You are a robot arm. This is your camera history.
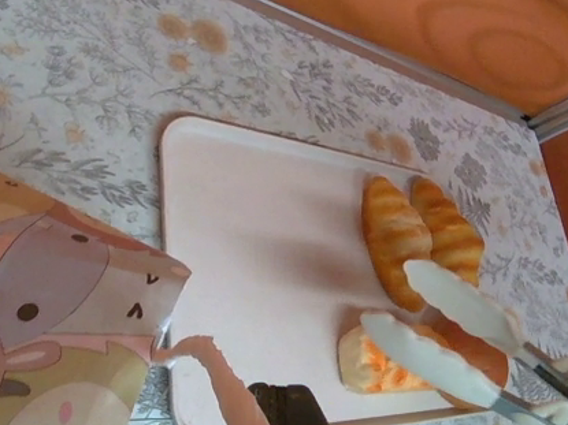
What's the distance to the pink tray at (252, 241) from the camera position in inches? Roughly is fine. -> Approximately 18 inches.
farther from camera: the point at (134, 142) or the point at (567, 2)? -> The point at (567, 2).
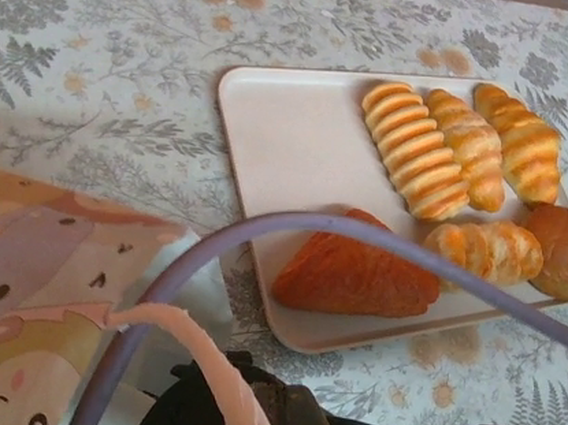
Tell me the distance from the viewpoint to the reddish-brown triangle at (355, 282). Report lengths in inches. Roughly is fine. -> Approximately 16 inches.
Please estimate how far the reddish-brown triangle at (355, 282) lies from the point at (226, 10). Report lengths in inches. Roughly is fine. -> Approximately 12 inches.
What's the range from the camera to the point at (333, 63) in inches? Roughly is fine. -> Approximately 22 inches.
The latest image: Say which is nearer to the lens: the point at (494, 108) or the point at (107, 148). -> The point at (107, 148).
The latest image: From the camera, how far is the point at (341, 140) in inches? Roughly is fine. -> Approximately 21 inches.
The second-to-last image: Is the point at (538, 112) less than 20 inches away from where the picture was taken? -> Nope.
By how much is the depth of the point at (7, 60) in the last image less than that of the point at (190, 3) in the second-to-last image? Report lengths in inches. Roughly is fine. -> 4 inches.
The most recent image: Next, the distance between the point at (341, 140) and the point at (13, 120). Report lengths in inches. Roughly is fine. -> Approximately 11 inches.
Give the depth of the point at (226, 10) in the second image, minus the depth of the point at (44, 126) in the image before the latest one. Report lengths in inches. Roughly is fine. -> 6 inches.
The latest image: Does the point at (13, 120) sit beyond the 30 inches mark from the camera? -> Nope.
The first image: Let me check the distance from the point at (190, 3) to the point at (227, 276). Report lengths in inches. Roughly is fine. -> Approximately 11 inches.
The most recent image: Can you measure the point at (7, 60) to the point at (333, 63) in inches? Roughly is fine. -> Approximately 12 inches.
